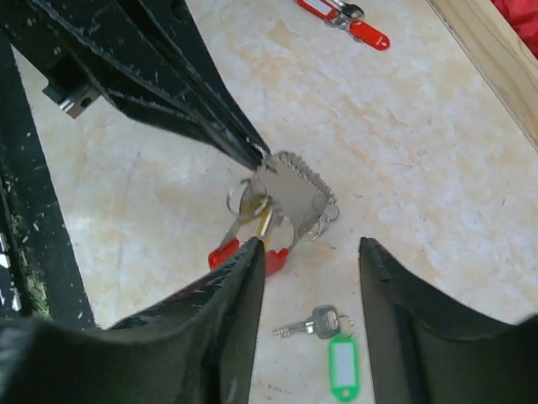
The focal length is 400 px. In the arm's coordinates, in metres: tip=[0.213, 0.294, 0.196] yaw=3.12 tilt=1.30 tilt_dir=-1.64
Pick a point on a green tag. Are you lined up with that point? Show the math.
Green tag: at (343, 360)
Where the gripper would land if it went straight down: (277, 310)
Gap right in the picture ≈ 0.052 m
Gap up in the picture ≈ -0.036 m
Picture right, in the arm's axes = (cos(yaw), sin(yaw)) = (cos(3.12), sin(3.12)) = (-1.000, 0.022)
Picture up, in the arm's axes = (-sin(yaw), cos(yaw)) = (-0.022, -1.000)
Move = gap right × picture right + gap up × picture up = 0.052 × (-1.000, 0.022) + (-0.036) × (-0.022, -1.000) = (-0.051, 0.037) m
New position = tip + move = (0.213, 0.294) + (-0.051, 0.037) = (0.162, 0.331) m
Length of the move = √((-0.051)² + 0.037²) = 0.063 m
Lined up (within 0.02 m)? 0.063 ≥ 0.02, so no
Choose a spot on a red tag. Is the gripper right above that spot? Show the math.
Red tag: at (362, 30)
Where the gripper would land if it went straight down: (277, 310)
Gap right in the picture ≈ 0.075 m
Gap up in the picture ≈ 0.291 m
Picture right, in the arm's axes = (cos(yaw), sin(yaw)) = (cos(3.12), sin(3.12)) = (-1.000, 0.022)
Picture up, in the arm's axes = (-sin(yaw), cos(yaw)) = (-0.022, -1.000)
Move = gap right × picture right + gap up × picture up = 0.075 × (-1.000, 0.022) + 0.291 × (-0.022, -1.000) = (-0.081, -0.289) m
New position = tip + move = (0.213, 0.294) + (-0.081, -0.289) = (0.132, 0.005) m
Length of the move = √((-0.081)² + (-0.289)²) = 0.300 m
Lined up (within 0.02 m)? 0.300 ≥ 0.02, so no
